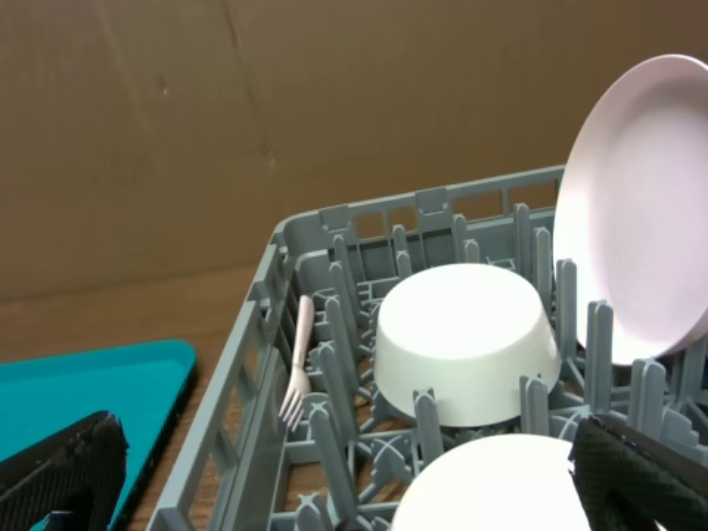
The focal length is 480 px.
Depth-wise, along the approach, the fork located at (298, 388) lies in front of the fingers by 8in.
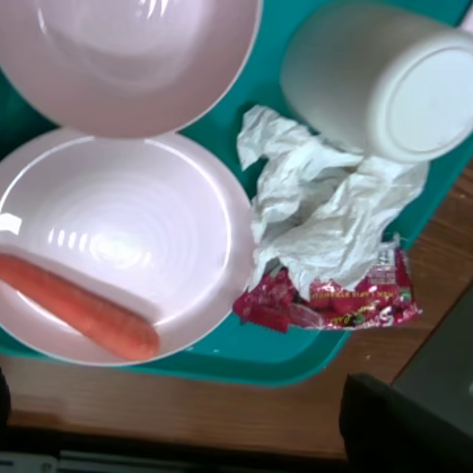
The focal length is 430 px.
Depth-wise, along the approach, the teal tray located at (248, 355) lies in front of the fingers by 9in.
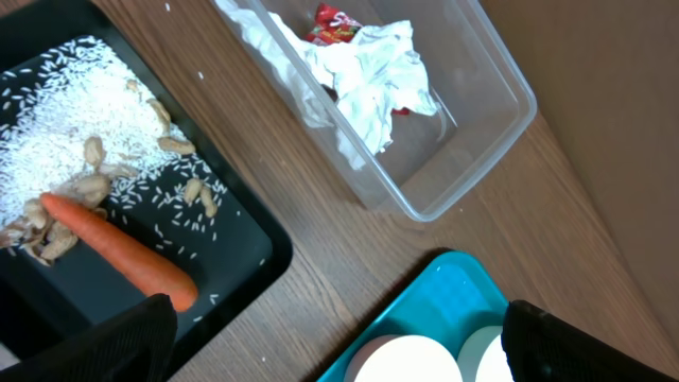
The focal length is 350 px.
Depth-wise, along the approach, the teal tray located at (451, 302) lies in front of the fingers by 9in.
